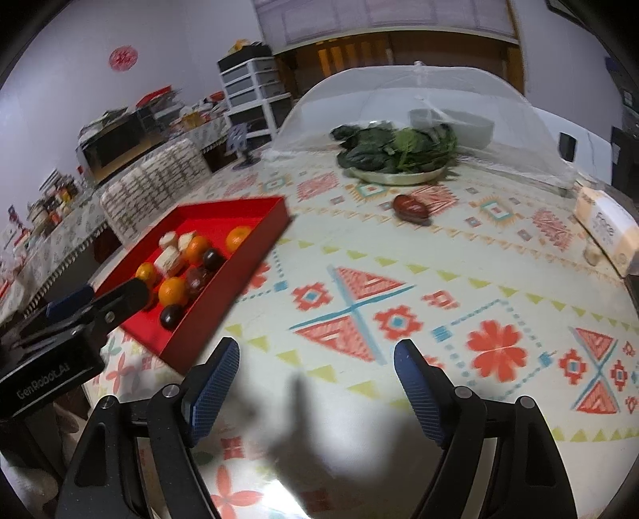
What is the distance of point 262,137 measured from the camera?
1.406m

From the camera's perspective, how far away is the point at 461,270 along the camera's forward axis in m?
0.199

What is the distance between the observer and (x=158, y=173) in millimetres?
622

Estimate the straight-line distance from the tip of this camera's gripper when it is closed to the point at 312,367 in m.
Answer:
0.049

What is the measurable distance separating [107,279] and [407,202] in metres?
0.426

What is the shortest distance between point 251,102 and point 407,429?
1682mm

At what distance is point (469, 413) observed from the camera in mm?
59

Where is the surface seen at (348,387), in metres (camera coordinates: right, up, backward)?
(0.022, -0.075, -0.152)

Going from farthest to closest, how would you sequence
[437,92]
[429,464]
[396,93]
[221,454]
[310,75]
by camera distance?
[310,75]
[396,93]
[437,92]
[221,454]
[429,464]

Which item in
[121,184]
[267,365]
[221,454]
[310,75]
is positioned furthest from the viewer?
[310,75]

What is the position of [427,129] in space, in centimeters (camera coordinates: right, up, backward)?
(18.6, 24.5, -32.6)

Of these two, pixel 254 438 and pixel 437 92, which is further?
pixel 437 92

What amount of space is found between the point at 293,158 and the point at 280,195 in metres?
0.191

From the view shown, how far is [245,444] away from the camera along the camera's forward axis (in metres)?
0.133

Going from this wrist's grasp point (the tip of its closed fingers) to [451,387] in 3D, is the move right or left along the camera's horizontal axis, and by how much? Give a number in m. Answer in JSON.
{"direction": "right", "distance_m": 0.049}

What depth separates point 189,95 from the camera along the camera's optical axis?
1332mm

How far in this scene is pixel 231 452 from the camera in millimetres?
129

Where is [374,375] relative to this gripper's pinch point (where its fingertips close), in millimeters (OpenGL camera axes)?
(39, -31, -25)

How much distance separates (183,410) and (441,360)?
15.7 cm

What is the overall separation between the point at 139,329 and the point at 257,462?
205mm

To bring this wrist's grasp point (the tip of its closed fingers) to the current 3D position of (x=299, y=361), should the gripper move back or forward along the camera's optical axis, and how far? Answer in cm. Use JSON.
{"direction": "forward", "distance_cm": 4.5}

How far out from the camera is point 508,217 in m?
0.236

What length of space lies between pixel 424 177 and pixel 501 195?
126 millimetres

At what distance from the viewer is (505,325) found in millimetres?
150

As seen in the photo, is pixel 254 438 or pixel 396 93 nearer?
pixel 254 438

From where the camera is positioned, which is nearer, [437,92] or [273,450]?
[273,450]

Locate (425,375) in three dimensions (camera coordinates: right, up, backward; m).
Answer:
(0.042, -0.038, -0.081)
